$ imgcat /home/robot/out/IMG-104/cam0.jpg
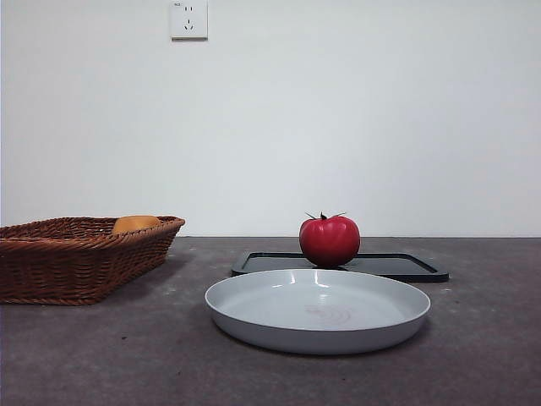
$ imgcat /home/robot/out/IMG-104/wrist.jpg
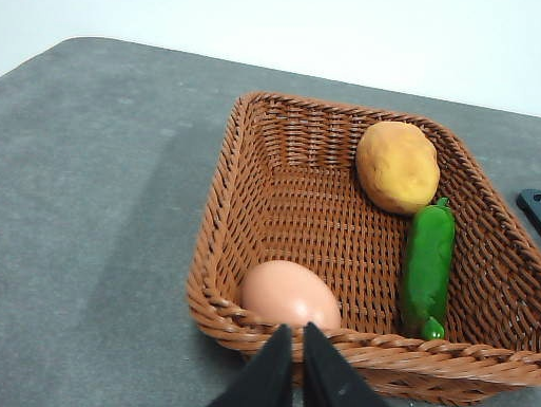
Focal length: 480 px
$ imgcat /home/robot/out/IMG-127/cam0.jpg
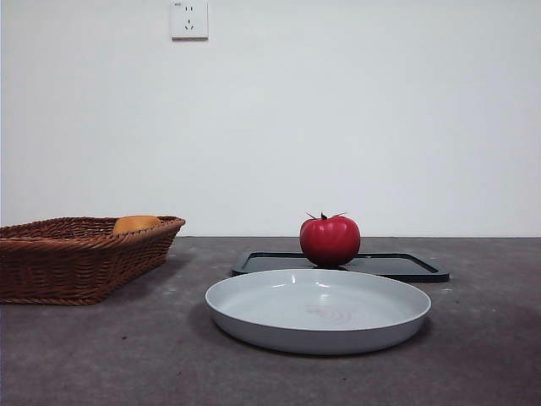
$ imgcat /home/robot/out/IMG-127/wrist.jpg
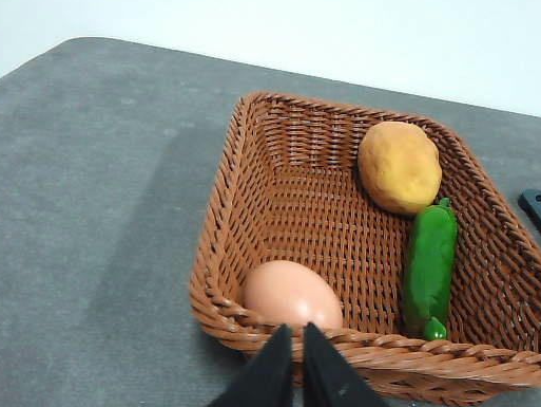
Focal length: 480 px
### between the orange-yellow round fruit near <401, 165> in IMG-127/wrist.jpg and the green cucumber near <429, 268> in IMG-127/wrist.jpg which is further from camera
orange-yellow round fruit

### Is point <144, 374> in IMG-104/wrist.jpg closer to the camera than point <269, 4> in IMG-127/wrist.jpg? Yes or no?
yes

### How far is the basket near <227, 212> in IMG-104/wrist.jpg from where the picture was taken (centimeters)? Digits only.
26.4

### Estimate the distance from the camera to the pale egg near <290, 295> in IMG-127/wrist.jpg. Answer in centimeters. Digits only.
23.6

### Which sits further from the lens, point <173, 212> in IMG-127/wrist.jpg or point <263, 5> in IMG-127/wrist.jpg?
point <263, 5> in IMG-127/wrist.jpg

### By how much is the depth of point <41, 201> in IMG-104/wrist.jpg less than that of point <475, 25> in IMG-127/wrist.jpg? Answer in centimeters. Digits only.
30.4

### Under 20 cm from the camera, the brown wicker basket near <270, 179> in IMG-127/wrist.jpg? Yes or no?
no

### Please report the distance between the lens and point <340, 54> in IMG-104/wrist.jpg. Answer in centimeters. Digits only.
69.2

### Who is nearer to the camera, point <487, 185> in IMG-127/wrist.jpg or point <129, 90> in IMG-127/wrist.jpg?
point <487, 185> in IMG-127/wrist.jpg

